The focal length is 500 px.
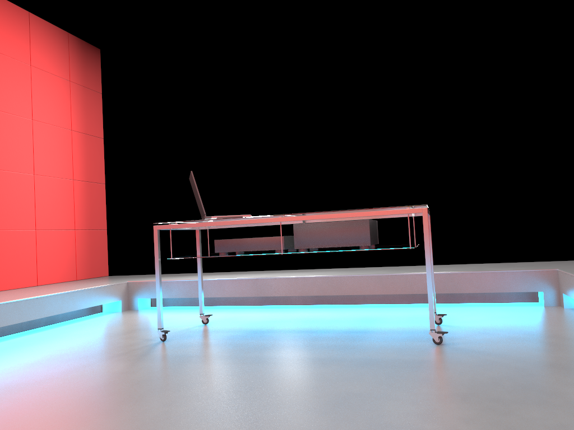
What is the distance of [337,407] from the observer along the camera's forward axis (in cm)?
162

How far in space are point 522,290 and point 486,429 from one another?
2.32 meters

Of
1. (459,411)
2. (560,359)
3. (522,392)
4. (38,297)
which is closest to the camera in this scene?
(459,411)

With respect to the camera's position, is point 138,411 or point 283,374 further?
point 283,374

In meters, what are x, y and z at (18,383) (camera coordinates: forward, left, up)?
(2.13, 1.15, -0.72)

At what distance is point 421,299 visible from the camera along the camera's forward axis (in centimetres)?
383

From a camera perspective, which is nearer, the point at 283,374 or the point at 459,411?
the point at 459,411

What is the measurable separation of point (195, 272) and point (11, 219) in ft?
5.68

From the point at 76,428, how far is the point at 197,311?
2.49 meters

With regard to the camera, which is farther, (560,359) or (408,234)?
(408,234)

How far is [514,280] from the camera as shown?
345 centimetres

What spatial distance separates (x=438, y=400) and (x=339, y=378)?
428 mm

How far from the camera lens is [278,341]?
2.72 meters

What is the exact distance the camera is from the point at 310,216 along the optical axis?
2.63 meters

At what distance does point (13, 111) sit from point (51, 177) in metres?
0.68

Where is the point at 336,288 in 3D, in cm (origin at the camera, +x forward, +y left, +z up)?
(382, -38, -56)

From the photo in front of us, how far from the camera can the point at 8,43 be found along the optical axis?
4.30 m

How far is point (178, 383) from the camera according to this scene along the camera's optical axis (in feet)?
6.58

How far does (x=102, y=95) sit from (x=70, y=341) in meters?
3.27

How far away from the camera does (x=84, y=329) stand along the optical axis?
3.46 metres

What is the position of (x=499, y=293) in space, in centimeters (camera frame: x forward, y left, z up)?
(366, -157, -58)

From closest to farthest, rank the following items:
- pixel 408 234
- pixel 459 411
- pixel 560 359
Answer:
1. pixel 459 411
2. pixel 560 359
3. pixel 408 234

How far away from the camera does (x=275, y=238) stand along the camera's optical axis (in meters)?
2.85
